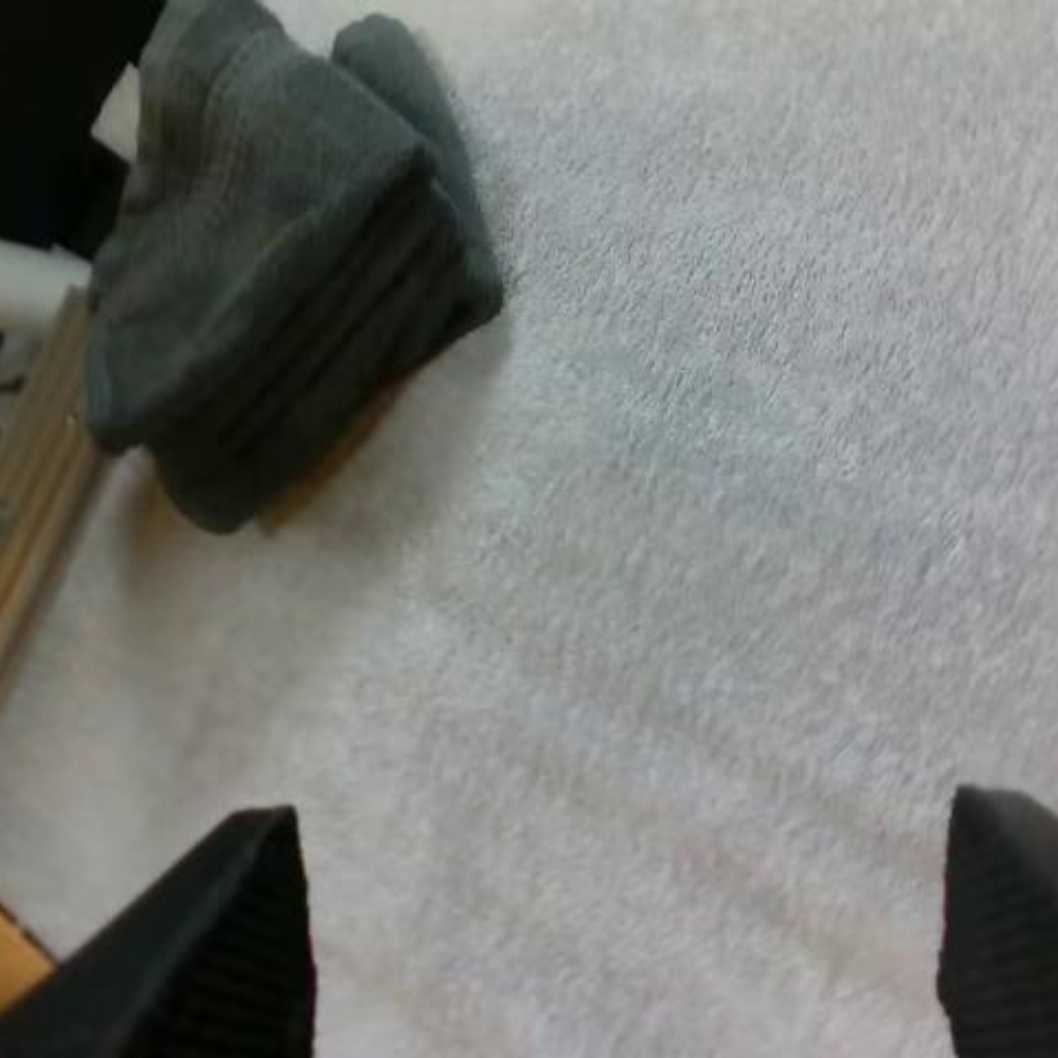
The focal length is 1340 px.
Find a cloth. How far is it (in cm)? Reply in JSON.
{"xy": [294, 258], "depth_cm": 46.3}
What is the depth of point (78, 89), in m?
0.711
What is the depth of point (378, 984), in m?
0.433
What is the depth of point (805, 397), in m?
0.391
